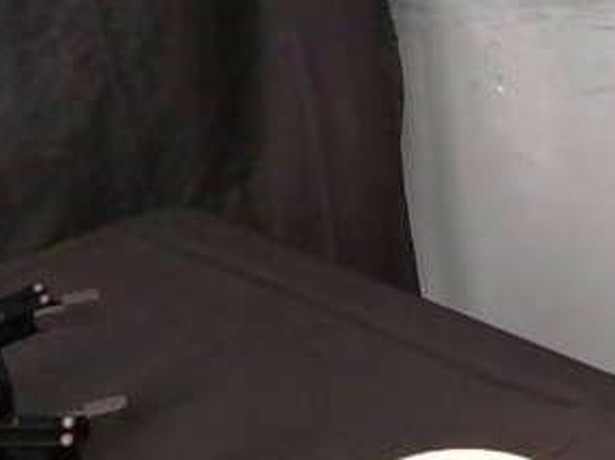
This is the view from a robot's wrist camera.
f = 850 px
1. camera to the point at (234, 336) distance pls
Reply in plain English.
The depth of the point at (234, 336) is 62.7cm.
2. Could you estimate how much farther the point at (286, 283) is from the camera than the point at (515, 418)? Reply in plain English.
The depth gap between the point at (515, 418) and the farther point at (286, 283) is 22.8cm.
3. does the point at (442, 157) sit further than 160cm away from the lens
No.
